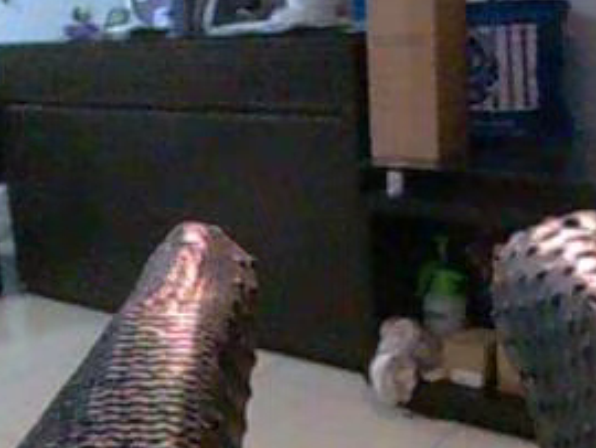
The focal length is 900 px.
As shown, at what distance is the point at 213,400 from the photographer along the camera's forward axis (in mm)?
69

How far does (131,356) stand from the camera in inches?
2.82

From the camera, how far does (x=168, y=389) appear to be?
0.069 meters

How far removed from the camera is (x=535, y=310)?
8.8cm
